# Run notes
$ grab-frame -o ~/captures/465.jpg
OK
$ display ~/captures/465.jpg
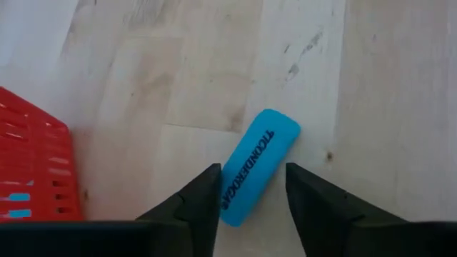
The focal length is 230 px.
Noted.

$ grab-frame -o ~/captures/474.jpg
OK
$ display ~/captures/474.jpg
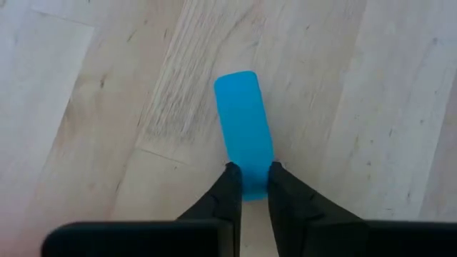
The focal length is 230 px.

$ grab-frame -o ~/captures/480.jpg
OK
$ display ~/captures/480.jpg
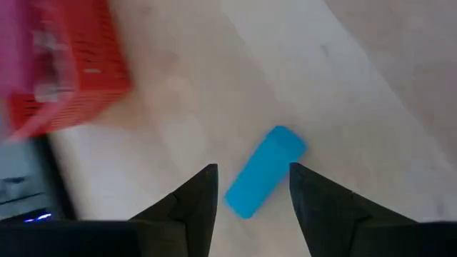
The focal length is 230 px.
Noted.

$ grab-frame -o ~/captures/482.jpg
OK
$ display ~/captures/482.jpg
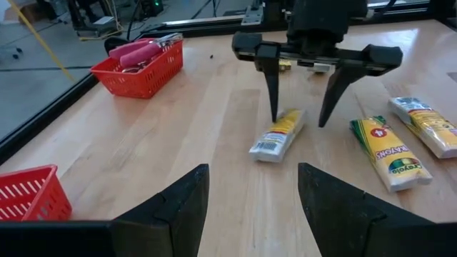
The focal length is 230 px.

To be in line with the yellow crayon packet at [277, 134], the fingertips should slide 4.3 cm to the right.
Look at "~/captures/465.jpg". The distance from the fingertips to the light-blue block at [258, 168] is 0.7 cm.
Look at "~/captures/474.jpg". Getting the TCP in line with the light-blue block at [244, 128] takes 0.4 cm to the left and 2.4 cm up.
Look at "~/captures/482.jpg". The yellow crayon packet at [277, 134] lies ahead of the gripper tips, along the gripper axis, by 15.1 cm.
